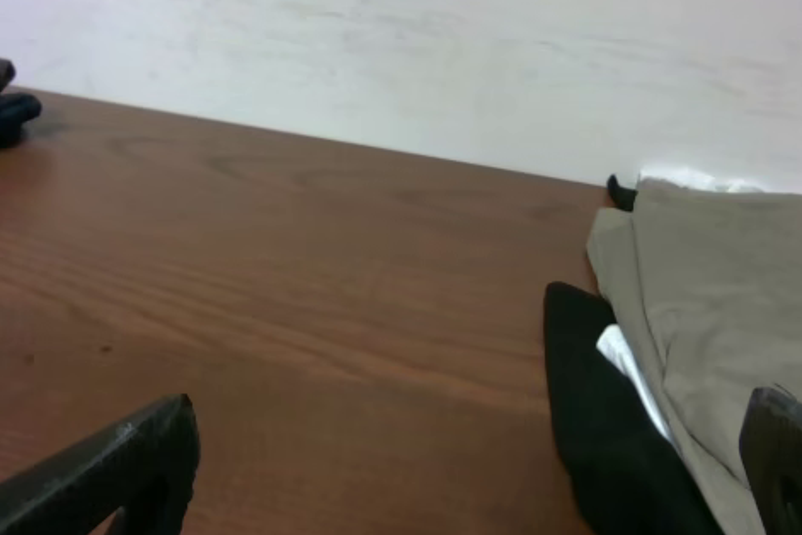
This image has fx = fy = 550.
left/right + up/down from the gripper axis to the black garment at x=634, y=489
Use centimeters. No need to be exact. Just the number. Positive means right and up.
(8, -16)
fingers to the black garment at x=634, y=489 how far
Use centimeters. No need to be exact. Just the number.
22
